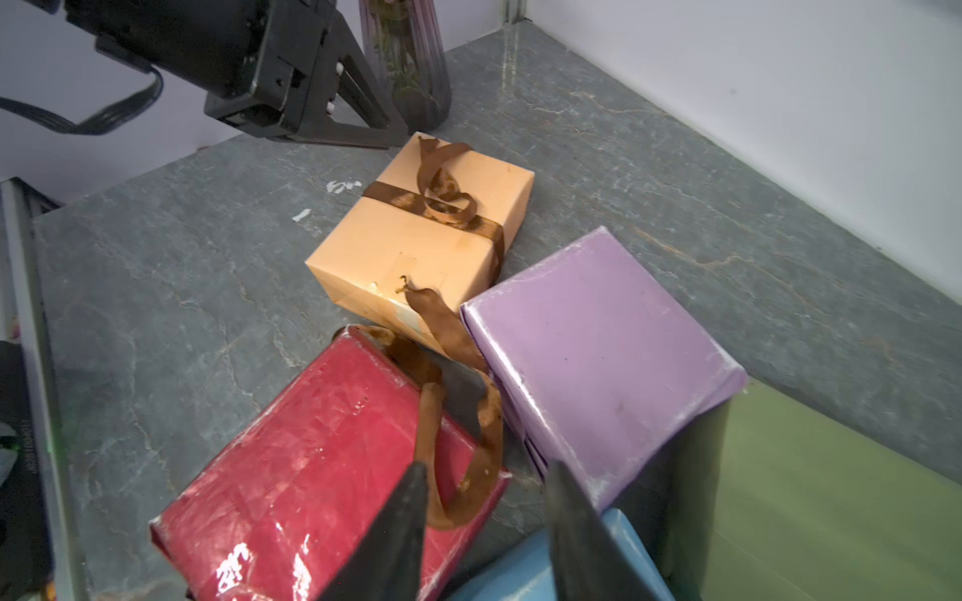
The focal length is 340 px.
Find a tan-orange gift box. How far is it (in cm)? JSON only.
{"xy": [386, 245], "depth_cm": 27.3}
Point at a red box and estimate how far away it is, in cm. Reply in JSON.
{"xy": [268, 520], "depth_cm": 17.4}
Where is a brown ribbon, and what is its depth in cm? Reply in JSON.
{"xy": [439, 209], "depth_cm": 28.5}
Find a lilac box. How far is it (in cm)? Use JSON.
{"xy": [609, 368], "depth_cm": 21.3}
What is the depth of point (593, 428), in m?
0.194
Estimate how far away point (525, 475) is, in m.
0.256
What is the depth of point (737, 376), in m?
0.217
